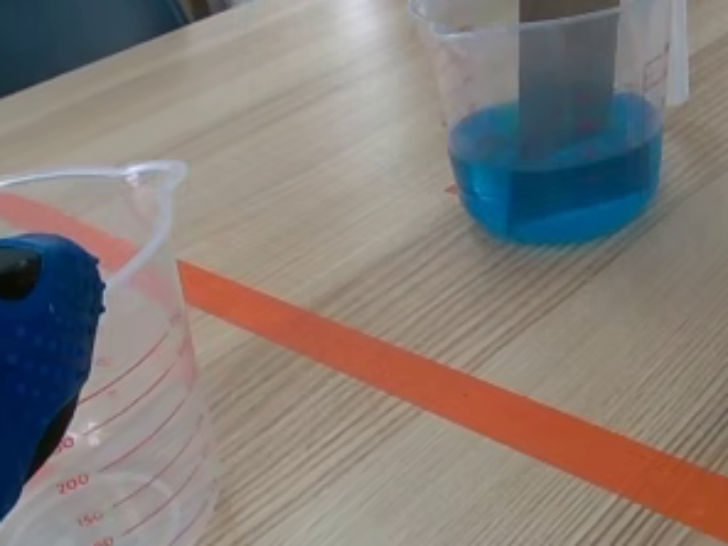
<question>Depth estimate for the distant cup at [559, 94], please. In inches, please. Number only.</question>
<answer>12.8</answer>
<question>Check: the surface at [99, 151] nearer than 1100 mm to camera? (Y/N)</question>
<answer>Y.</answer>
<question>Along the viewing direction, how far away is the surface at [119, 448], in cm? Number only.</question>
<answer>22.0</answer>
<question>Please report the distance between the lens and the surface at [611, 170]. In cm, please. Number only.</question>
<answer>34.3</answer>
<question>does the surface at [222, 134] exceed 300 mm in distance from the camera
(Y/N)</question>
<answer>Y.</answer>
